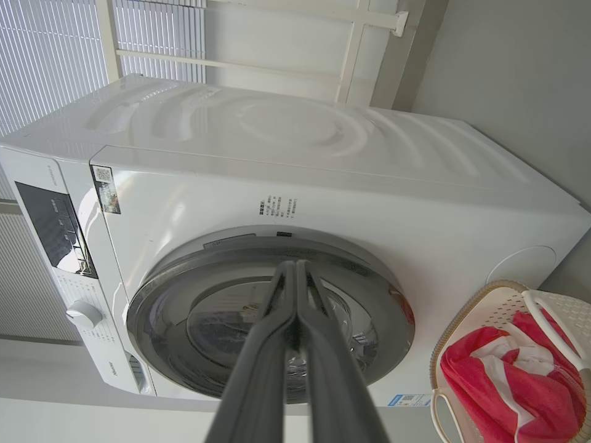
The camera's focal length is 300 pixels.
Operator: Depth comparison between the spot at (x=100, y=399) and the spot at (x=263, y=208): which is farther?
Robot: the spot at (x=100, y=399)
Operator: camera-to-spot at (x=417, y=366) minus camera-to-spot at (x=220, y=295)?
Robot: 0.149 m more distance.
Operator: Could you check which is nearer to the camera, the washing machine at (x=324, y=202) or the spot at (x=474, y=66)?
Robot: It's the washing machine at (x=324, y=202).
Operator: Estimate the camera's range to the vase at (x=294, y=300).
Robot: I don't see a vase.
